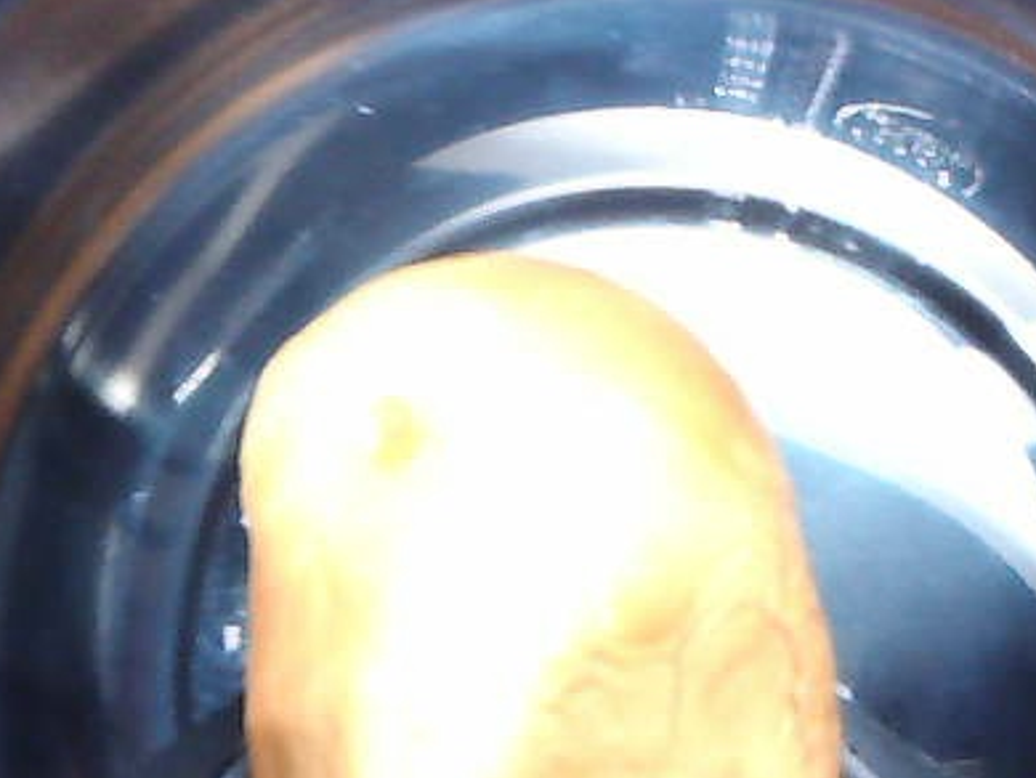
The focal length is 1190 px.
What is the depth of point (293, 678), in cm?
8.9
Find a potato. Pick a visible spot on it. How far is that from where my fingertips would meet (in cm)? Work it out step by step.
Where the fingertips would meet: pixel (569, 764), depth ≈ 12.3 cm
Potato: pixel (527, 694), depth ≈ 8.1 cm
Ahead = object depth - fingertip depth = 8.1 - 12.3 = -4.2 cm
Right of the fingertips ≈ -0.3 cm
Down from the fingertips ≈ -1.5 cm
Distance = sqrt(ahead^2 + right^2 + down^2) = sqrt((-4.2)^2 + (-0.3)^2 + (-1.5)^2) = 4.5 cm
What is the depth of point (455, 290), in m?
0.10
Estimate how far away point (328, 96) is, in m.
0.15
